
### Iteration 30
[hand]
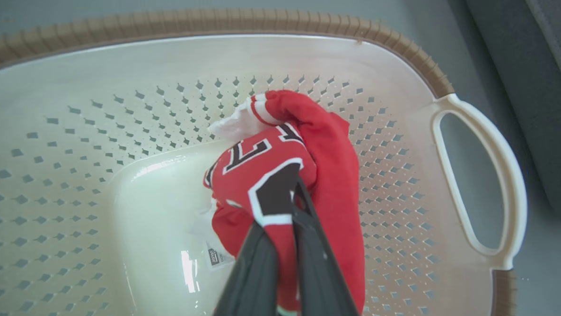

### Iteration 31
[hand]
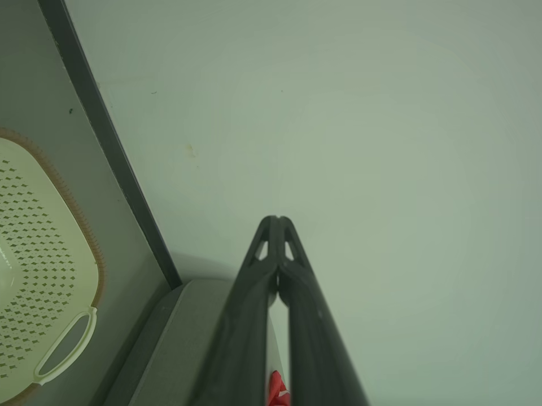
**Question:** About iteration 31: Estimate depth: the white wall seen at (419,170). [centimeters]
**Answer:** 53.1

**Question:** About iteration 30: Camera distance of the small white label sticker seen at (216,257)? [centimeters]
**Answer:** 22.7

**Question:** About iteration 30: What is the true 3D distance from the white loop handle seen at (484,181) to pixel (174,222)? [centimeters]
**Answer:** 44.8

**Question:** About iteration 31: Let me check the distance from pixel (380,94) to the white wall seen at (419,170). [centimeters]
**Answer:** 16.6

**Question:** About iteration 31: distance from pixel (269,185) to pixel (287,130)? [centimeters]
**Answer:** 12.8

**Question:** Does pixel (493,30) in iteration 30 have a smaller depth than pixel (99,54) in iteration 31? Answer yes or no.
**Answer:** Yes

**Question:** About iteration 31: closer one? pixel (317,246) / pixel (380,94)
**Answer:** pixel (380,94)

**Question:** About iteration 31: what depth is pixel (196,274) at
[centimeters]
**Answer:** 76.6

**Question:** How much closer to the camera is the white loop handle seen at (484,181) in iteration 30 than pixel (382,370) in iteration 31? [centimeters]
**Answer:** 50.9

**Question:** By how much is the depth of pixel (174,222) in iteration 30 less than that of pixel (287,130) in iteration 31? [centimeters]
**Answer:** 32.8

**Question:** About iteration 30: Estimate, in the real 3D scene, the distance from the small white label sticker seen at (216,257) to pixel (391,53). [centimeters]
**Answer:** 23.4

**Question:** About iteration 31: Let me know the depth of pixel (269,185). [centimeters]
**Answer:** 61.4

